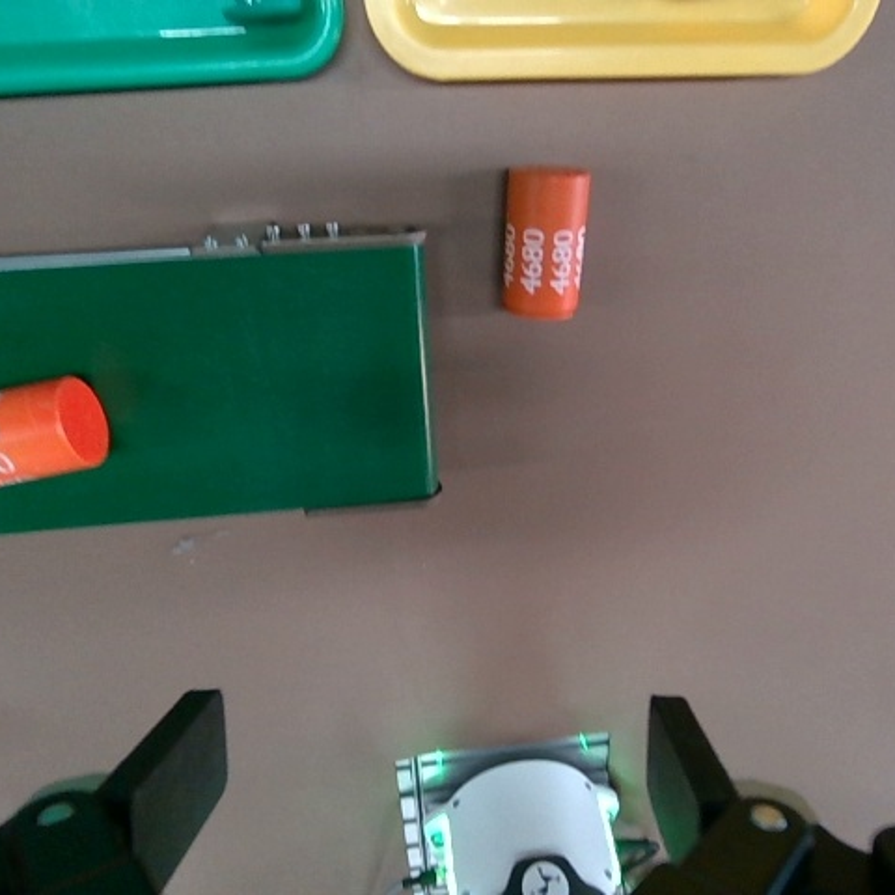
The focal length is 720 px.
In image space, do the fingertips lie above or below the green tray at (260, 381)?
below
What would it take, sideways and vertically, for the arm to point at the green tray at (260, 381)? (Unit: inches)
left: 4.4 in, up: 2.8 in
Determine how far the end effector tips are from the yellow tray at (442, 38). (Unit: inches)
approx. 13.3 in
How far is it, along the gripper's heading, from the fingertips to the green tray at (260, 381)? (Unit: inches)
approx. 9.1 in
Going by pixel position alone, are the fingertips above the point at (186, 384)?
no
